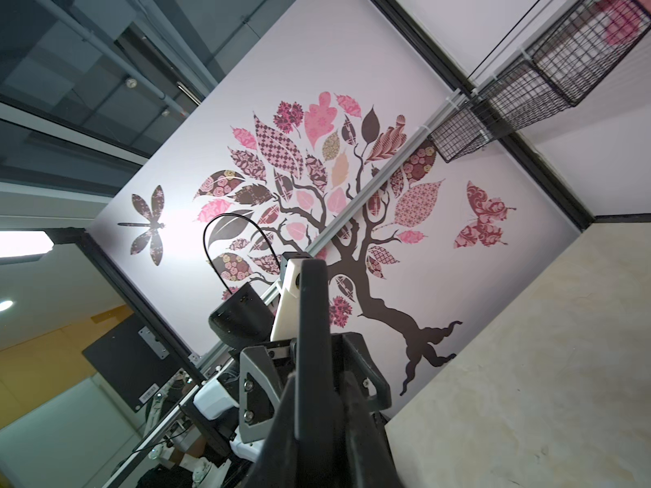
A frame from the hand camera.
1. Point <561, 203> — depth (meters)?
0.733
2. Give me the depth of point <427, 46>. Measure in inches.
28.1
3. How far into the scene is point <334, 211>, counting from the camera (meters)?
0.766
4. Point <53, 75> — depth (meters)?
1.776
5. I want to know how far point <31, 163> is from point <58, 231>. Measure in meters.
2.388
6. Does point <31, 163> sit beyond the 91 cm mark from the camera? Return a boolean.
True
